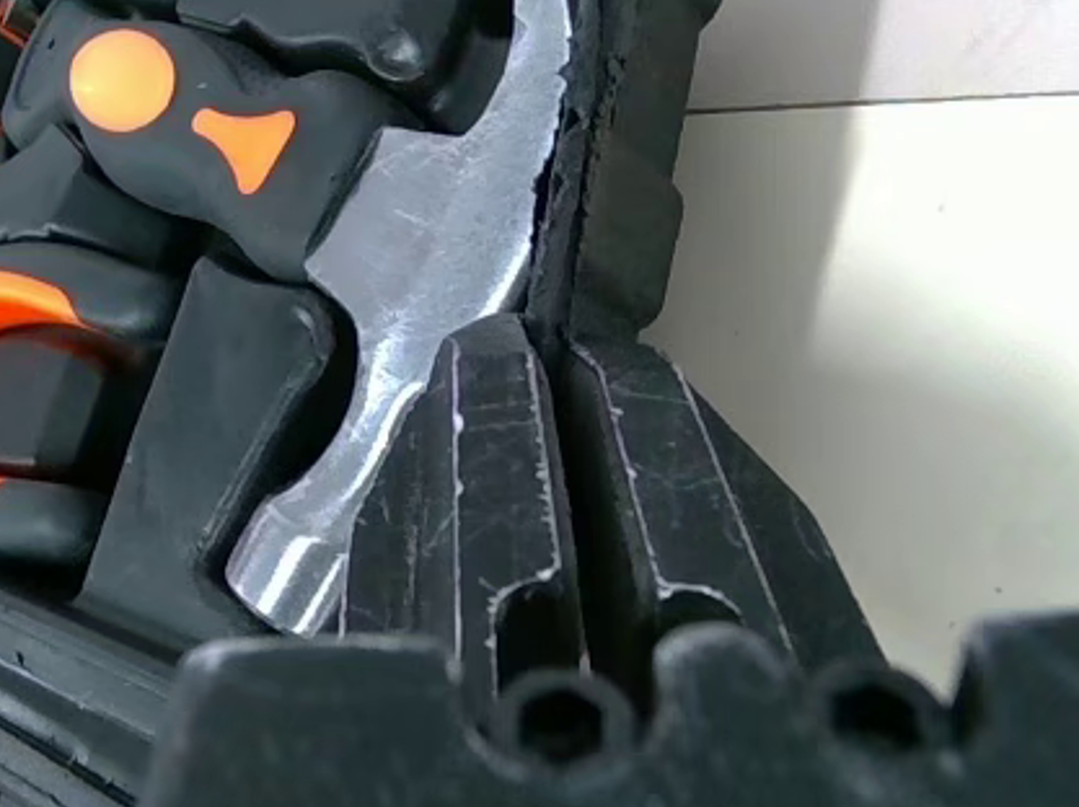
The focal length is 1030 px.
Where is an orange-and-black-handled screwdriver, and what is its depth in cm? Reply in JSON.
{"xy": [241, 146], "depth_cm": 14.5}
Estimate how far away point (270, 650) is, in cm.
5.3
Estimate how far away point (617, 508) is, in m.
0.07
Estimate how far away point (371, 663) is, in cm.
5.2
